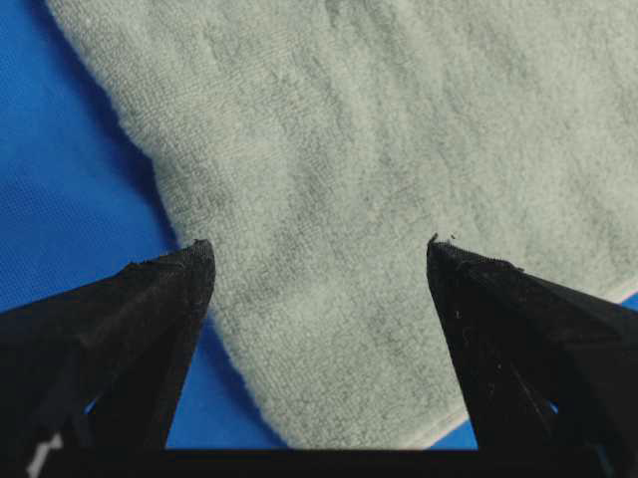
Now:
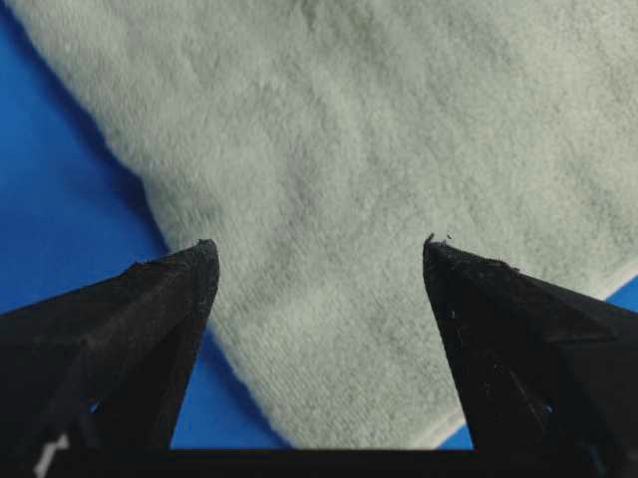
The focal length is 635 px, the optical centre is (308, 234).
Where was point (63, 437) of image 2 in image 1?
on the gripper
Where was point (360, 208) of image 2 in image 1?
[368, 208]
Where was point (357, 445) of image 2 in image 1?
[347, 443]
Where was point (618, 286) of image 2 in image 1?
hidden
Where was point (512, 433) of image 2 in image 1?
on the gripper
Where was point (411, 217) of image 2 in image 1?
[418, 221]
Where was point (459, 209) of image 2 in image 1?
[465, 217]
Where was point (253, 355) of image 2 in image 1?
[252, 345]
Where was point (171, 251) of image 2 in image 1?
[178, 235]
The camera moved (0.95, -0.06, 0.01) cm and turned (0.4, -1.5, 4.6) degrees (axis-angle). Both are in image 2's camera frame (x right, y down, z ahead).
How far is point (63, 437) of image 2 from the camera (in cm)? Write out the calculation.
Match in image 1: it moves with the camera, so can't triangulate
Estimated depth ~ 8.6 cm
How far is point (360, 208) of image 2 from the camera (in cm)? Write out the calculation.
Match in image 1: (368, 208)
Lens distortion: small
Corrected for the turn = (368, 208) rotated by (-0.4, 1.5, -4.6) degrees = (383, 207)
Shift in x = 383 - 360 = 23 px
Pixels from centre = 383 - 308 = 75 px
Depth = (focal length * move right - pixels from centre * move ahead) / shift = (635 * 0.95 - 75 * 0.01) / 23 = (603.25 - 0.75) / 23 = 602.5 / 23 = 26.2 cm
